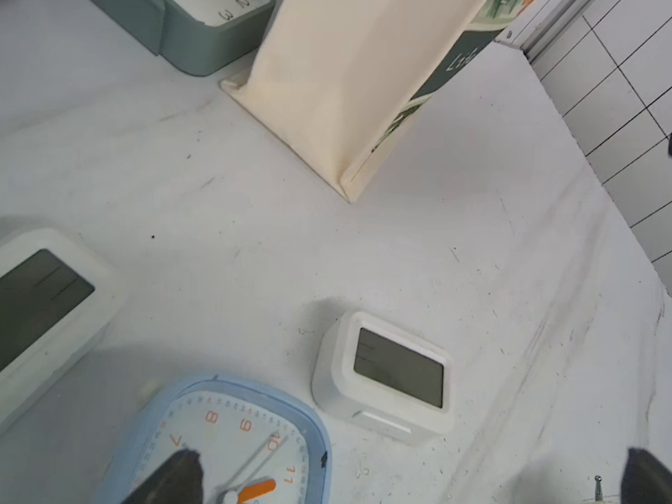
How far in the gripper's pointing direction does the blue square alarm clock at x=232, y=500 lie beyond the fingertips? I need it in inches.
Approximately 2.3 in
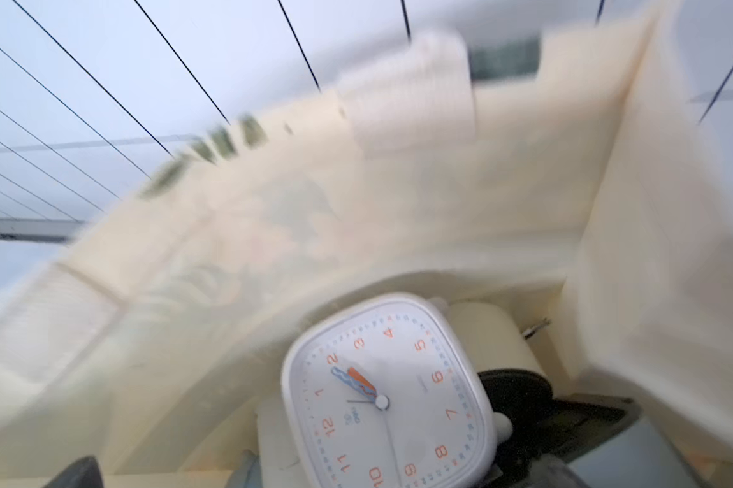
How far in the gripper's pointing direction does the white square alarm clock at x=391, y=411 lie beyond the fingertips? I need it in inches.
Approximately 2.8 in
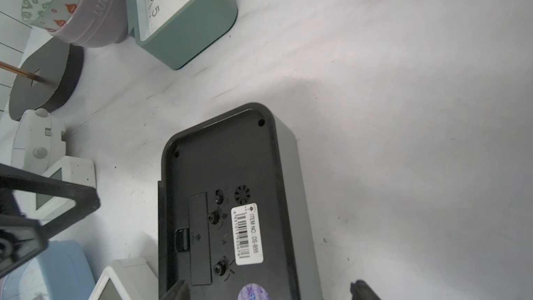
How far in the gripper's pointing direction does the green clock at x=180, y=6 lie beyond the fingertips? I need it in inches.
Approximately 7.3 in
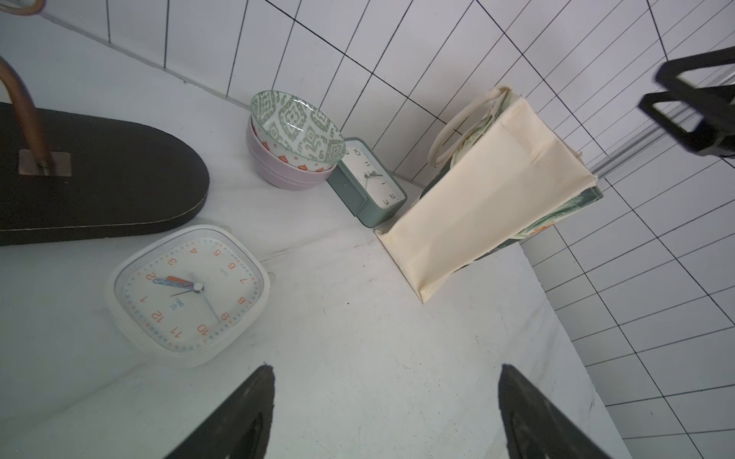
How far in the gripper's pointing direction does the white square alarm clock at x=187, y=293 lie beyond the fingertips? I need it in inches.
Approximately 3.7 in
